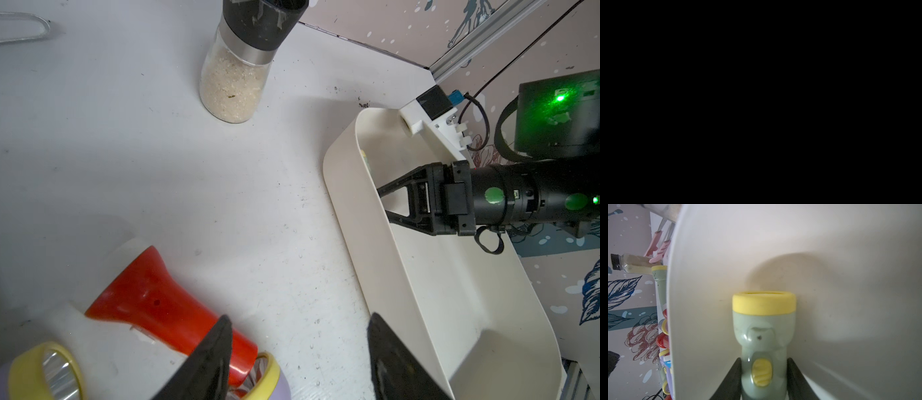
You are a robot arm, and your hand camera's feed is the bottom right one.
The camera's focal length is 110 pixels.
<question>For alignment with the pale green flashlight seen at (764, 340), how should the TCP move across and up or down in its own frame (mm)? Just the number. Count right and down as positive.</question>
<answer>(0, -41)</answer>
